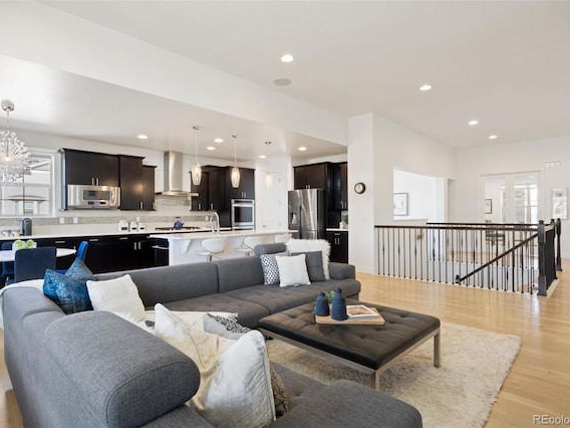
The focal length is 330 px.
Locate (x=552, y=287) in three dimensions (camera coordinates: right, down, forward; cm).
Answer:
(394, 109, 500)

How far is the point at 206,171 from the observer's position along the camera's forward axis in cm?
815

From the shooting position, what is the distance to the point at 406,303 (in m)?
4.25

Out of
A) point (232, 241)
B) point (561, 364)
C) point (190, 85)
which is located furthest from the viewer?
point (232, 241)

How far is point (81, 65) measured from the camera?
3.30 m

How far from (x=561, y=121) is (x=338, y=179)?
4675 millimetres

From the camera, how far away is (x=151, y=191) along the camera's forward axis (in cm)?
717

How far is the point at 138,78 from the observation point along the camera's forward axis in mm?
3691

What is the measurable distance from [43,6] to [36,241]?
3.72m

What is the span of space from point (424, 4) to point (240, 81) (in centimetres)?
252

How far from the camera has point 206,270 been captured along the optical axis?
332 cm

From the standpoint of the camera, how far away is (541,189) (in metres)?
8.63

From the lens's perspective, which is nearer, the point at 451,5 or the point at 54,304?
the point at 54,304

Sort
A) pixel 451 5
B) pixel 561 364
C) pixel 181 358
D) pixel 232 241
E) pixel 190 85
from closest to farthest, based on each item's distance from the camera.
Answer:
pixel 181 358, pixel 561 364, pixel 451 5, pixel 190 85, pixel 232 241

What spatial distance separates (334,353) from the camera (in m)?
2.09

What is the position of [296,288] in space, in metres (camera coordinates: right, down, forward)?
(0.12, 0.79, 3.51)

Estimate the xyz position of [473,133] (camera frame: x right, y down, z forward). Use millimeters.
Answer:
(4428, -1903, 7933)

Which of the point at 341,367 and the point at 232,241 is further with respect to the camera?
the point at 232,241

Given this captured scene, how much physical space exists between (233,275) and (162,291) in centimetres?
80

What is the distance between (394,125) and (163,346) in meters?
7.01

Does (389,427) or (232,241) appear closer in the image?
(389,427)

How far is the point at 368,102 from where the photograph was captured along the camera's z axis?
581 cm

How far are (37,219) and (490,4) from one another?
7.13 m
